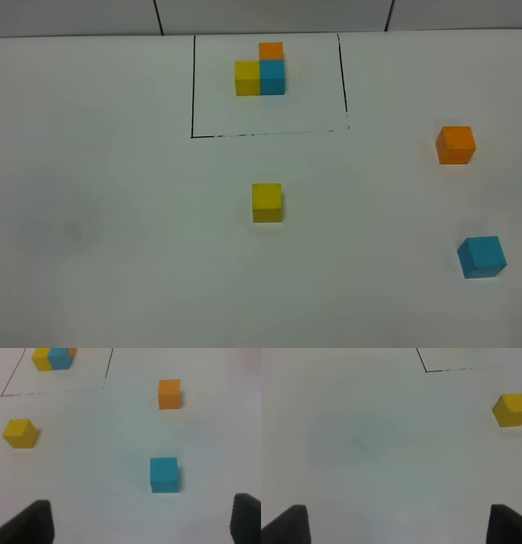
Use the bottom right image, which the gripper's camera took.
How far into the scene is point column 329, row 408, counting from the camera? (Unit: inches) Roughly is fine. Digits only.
18

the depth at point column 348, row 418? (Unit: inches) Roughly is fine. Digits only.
18

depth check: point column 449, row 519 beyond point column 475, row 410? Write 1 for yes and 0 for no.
0

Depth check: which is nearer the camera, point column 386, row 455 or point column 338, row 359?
point column 386, row 455

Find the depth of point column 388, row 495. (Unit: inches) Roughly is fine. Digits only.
15

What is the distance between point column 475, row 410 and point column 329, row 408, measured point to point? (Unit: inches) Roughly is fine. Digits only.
10

